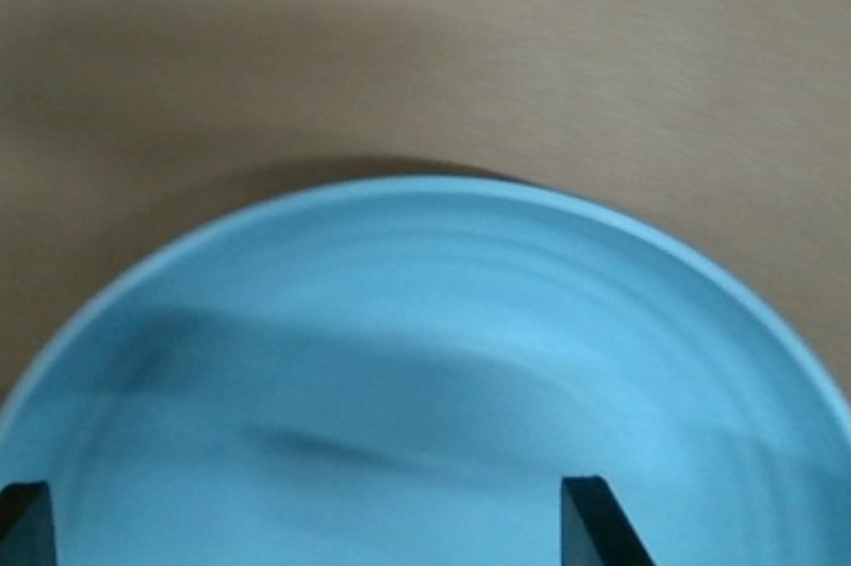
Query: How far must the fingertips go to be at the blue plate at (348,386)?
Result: 1.3 in.
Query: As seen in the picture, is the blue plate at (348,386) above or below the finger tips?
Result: Above.
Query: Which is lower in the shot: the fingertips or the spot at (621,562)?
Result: The spot at (621,562).
